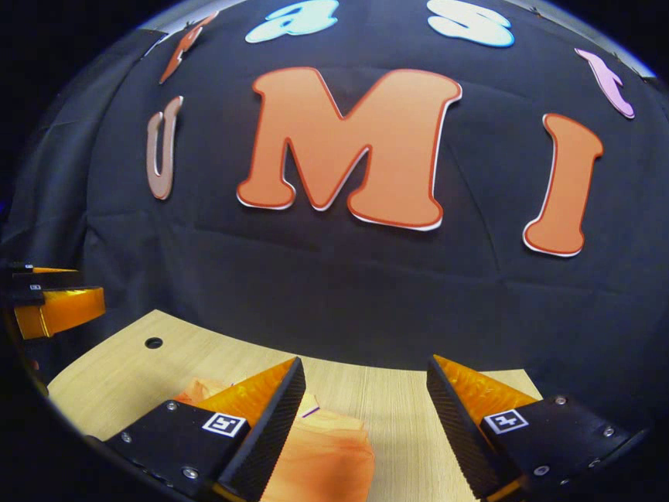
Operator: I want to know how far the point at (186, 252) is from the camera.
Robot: Approximately 49.9 centimetres.
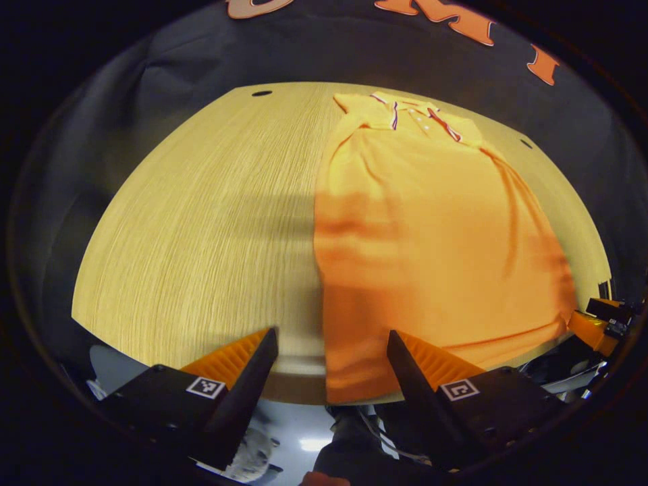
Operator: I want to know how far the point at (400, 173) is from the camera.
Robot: Approximately 23.4 centimetres.
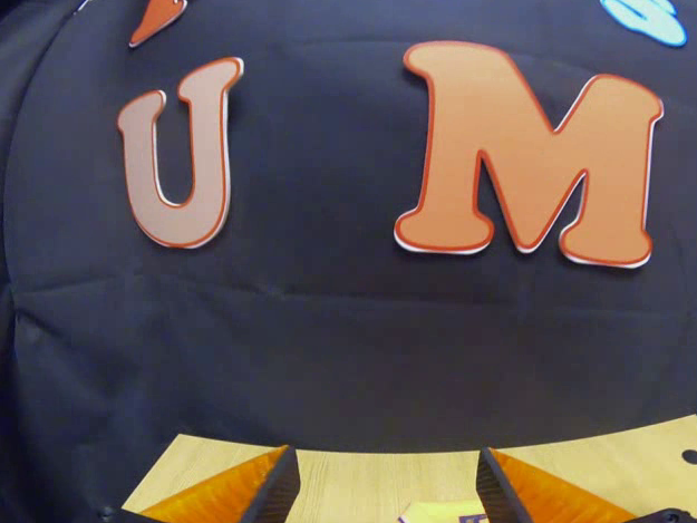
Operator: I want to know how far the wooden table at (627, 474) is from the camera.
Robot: Approximately 35.0 centimetres.
